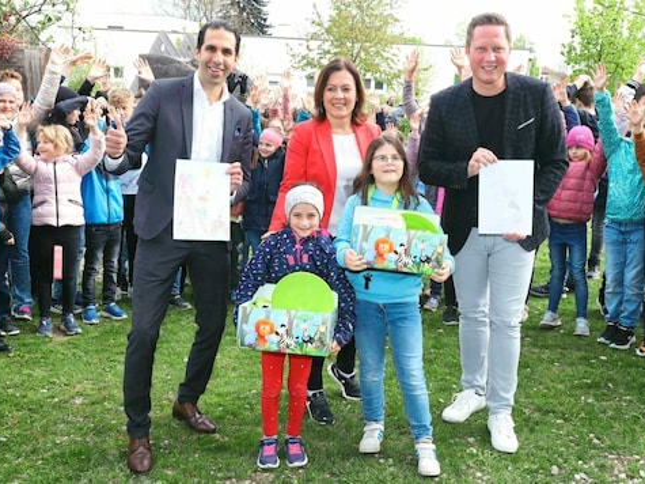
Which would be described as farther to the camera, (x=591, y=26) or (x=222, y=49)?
(x=591, y=26)

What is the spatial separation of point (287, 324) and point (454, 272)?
1220mm

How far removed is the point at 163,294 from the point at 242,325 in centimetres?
60

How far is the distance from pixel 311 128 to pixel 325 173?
30 centimetres

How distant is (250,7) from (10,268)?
164 ft

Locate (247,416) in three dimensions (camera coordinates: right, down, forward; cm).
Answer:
(-49, 116, 461)

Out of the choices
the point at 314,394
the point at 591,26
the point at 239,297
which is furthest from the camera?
the point at 591,26

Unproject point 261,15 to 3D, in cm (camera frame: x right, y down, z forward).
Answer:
(-480, -1779, 5463)

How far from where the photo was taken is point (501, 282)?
4102 mm

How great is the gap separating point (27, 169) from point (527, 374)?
15.3ft

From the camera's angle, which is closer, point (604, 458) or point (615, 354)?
point (604, 458)

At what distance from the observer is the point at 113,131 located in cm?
371

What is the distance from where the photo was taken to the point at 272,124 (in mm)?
7766

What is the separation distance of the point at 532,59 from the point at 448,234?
60.2m

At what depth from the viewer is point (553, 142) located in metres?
4.01

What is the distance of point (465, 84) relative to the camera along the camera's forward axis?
4.12 metres

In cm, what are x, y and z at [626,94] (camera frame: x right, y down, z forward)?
(339, -164, 759)

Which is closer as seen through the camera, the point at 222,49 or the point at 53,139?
the point at 222,49

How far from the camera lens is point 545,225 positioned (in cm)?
415

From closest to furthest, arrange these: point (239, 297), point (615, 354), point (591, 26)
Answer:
point (239, 297)
point (615, 354)
point (591, 26)

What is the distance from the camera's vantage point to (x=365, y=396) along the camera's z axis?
4063 mm

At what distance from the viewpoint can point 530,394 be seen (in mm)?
5058

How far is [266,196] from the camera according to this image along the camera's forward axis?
729cm
